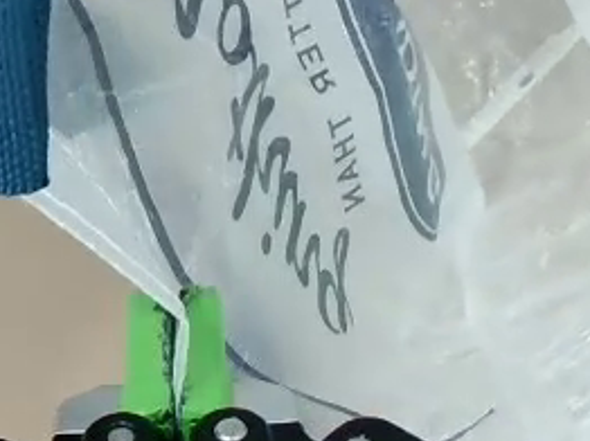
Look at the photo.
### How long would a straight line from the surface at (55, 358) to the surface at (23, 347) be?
The distance is about 17 millimeters.

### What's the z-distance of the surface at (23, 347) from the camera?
Approximately 386 millimeters.

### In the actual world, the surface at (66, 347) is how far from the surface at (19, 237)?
It comes to 61 millimeters.

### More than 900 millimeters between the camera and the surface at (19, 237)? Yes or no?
no

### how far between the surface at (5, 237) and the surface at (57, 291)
Best guess: 36 millimeters.

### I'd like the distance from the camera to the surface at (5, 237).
It's 371 millimeters away.

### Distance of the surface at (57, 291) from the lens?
The depth is 382 millimeters.

